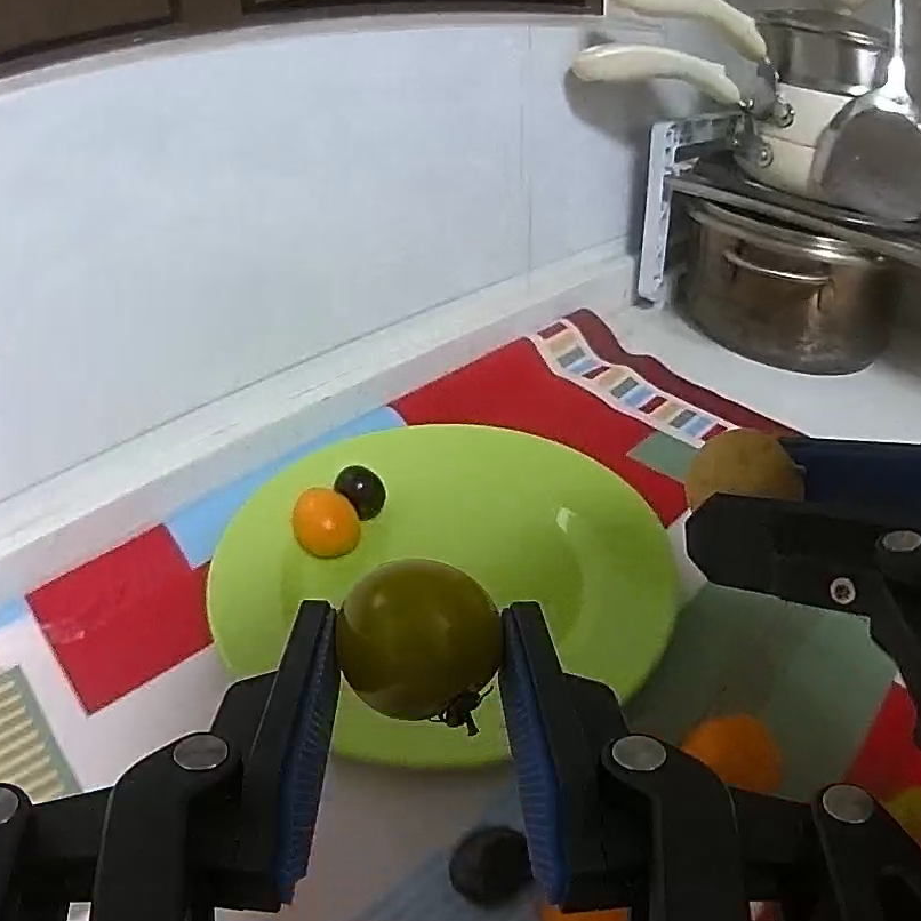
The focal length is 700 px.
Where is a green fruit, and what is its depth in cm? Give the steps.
Position in the image: (416, 629)
Edges: (403, 719), (434, 561)
Apparent span = sqrt((434 - 403)^2 + (719 - 561)^2) = 161 px
Physical span: about 2.7 cm
Depth = focal length * physical span / apparent span = 700 * 2.7 / 161 = 11.7 cm
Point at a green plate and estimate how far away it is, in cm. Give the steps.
Position in the image: (518, 511)
Edges: (220, 540), (676, 570)
Apparent span = sqrt((676 - 220)^2 + (570 - 540)^2) = 457 px
Physical span: about 22.3 cm
Depth = focal length * physical span / apparent span = 700 * 22.3 / 457 = 34.2 cm
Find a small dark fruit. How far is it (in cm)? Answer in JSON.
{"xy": [486, 871], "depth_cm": 19.7}
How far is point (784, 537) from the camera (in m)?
0.113
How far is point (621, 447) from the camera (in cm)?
42.5
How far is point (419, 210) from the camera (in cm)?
41.7
